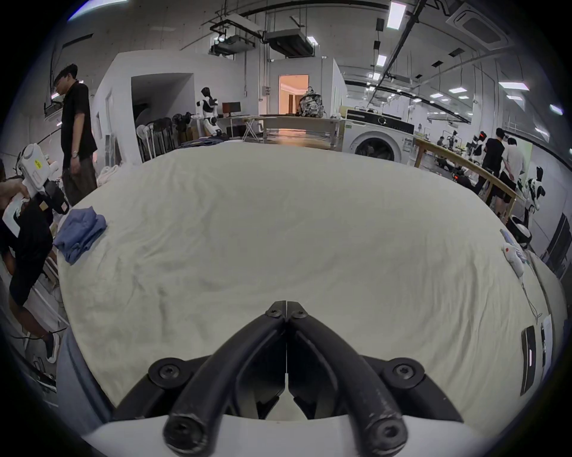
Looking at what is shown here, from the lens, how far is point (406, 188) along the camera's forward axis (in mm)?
472

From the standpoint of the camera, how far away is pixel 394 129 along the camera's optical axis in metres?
1.00

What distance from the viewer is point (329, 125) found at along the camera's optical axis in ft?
4.26

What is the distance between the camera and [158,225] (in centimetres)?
29.1

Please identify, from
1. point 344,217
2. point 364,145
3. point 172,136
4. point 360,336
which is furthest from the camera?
point 172,136

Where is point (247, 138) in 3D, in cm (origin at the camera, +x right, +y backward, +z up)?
(-112.5, -445.0, 265.8)

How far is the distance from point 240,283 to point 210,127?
13.245 ft

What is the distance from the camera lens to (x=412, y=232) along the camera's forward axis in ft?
0.94

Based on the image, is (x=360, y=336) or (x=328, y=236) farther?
(x=328, y=236)

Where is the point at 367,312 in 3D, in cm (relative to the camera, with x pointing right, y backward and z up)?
(9.9, -17.4, -10.2)

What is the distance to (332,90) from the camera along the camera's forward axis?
4360 mm

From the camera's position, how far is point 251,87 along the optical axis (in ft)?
14.59

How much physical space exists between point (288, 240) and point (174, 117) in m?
5.38

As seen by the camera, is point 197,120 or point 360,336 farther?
point 197,120

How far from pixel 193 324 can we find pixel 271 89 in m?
7.09

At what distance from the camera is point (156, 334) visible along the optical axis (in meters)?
0.14

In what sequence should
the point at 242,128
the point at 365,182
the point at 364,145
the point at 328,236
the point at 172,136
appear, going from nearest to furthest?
the point at 328,236 → the point at 365,182 → the point at 364,145 → the point at 172,136 → the point at 242,128

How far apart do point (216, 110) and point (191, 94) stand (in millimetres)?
1493

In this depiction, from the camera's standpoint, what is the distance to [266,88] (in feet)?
15.48

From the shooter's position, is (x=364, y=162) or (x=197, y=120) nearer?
(x=364, y=162)

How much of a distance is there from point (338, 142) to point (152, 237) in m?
1.55

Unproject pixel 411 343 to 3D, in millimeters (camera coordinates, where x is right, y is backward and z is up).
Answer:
(149, -133, -136)

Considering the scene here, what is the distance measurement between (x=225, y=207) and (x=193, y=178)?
0.772ft
